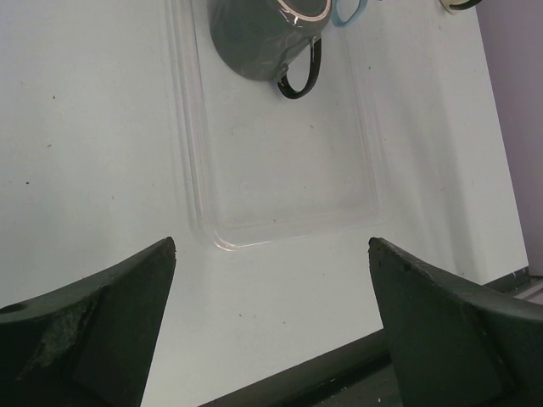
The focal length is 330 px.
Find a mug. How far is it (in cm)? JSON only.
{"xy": [259, 36], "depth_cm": 28.9}
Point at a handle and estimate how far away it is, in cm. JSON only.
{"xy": [351, 19], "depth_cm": 40.3}
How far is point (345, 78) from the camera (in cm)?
42.8
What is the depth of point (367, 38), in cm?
46.7
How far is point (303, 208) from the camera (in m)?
0.360
